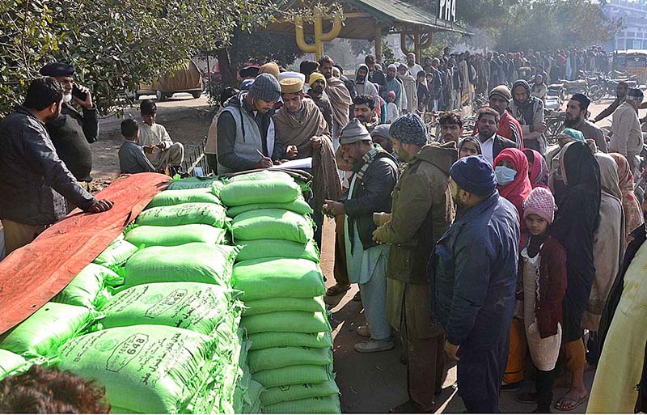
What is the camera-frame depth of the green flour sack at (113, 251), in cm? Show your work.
Opposite edges: (122, 234), (94, 263)
True size parallel to the image plane: about 21.0 cm
Size in pixels = sqrt((122 - 94)^2 + (263 - 234)^2) = 40 px
Focal length: about 590 px
Depth = focal length * true size / size in pixels = 590 * 21.0 / 40 = 309.8 cm
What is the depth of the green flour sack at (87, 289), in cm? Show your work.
Opposite edges: (51, 300), (122, 278)
True size parallel to the image plane: about 33.5 cm
Size in pixels = sqrt((122 - 51)^2 + (300 - 278)^2) = 74 px
Depth = focal length * true size / size in pixels = 590 * 33.5 / 74 = 267.1 cm
